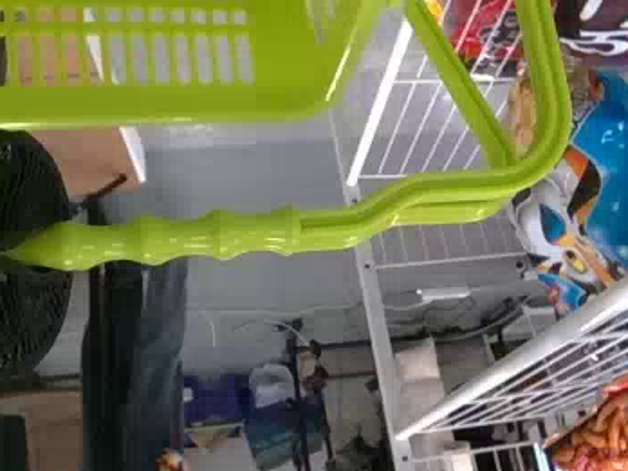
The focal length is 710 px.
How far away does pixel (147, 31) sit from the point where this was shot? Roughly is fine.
362 millimeters
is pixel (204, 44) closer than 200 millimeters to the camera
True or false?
false
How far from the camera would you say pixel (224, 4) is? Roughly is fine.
373 millimeters
